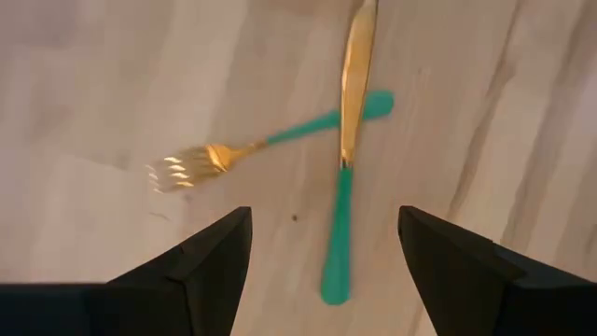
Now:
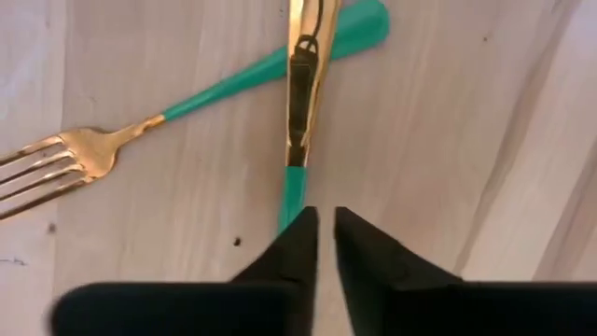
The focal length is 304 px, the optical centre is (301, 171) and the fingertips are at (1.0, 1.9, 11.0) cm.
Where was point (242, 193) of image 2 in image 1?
[302, 188]
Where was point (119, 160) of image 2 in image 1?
[235, 166]
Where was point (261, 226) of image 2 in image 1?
[311, 210]
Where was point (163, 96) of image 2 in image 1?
[266, 130]
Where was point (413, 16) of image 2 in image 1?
[406, 98]
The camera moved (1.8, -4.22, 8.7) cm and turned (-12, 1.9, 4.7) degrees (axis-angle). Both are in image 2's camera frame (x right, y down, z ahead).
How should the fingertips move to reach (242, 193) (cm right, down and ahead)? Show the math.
Same point in image 1: (302, 188)
Lens distortion: small
Without the rotation = (302, 188) rotated by (12, -1.9, -4.7) degrees = (291, 124)
Disparity in y = 124 - 193 = -69 px
Pixels from centre = 124 - 171 = -47 px
Depth = (focal length * move down - pixels from centre * move ahead) / disparity = (304 * (-4.22) - (-47) * 8.7) / (-69) = (-1282.88 - (-408.9)) / (-69) = -873.98 / (-69) = 12.7 cm
Right of the camera = (x - centre x) * depth / focal length = (242 - 301) * 12.7 / 304 = -2.5 cm
Down from the camera = (y - centre y) * depth / focal length = (193 - 171) * 12.7 / 304 = 0.9 cm
Offset = (right, down, depth) - fingertips = (-2.5, 0.9, 12.7) - (1.0, 1.9, 11.0) = (-3.5, -1.0, 1.7) cm
Would closing now pinch that exact spot? no
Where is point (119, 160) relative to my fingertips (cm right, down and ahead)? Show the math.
Same point in image 1: (235, 166)
Lens distortion: small
Without the rotation = (235, 166) rotated by (12, -1.9, -4.7) degrees = (220, 107)
Disparity in x = 220 - 119 = 101 px
Pixels from centre = 220 - 301 = -81 px
Depth = (focal length * move right - pixels from centre * move ahead) / disparity = (304 * 1.8 - (-81) * 8.7) / 101 = (547.2 - (-704.7)) / 101 = 1251.9 / 101 = 12.4 cm
Right of the camera = (x - centre x) * depth / focal length = (119 - 301) * 12.4 / 304 = -7.4 cm
Down from the camera = (y - centre y) * depth / focal length = (160 - 171) * 12.4 / 304 = -0.4 cm
Offset = (right, down, depth) - fingertips = (-7.4, -0.4, 12.4) - (1.0, 1.9, 11.0) = (-8.4, -2.3, 1.4) cm
Would closing now pinch that exact spot? no
